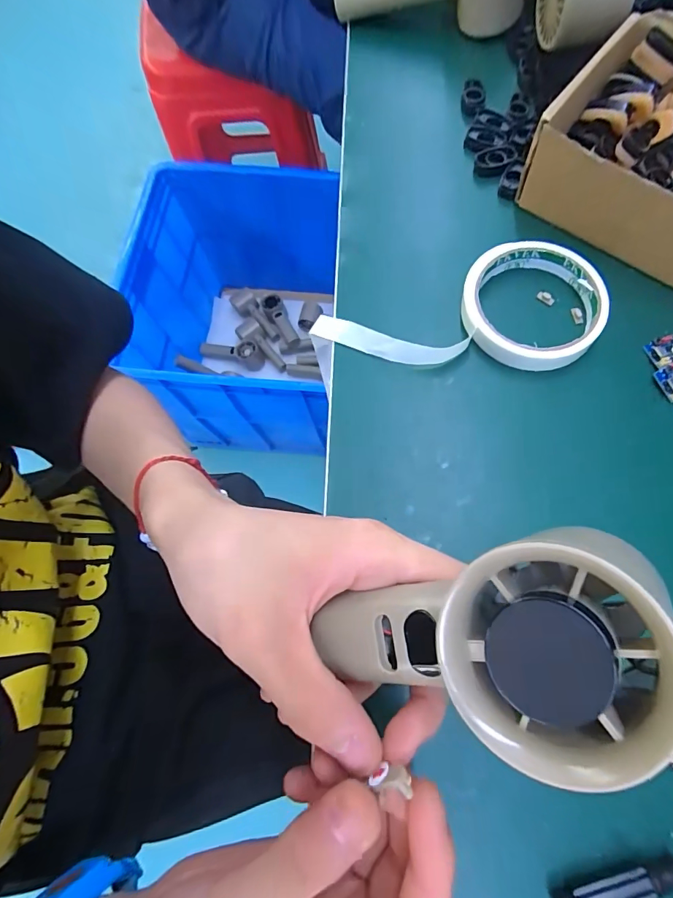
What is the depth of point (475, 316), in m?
0.26
